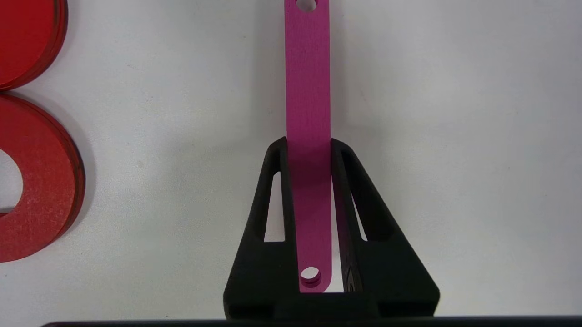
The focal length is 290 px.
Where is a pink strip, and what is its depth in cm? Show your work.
Location: (307, 114)
Opposite edges: (287, 146), (330, 146)
Span in the image = 330 - 287 = 43 px
Actual span ≈ 1.7 cm
Distance from the camera = focal length × actual span / span in the image = 290 × 1.7 / 43 = 11.5 cm
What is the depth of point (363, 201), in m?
0.100
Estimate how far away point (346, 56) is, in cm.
13.1
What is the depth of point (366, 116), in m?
0.136
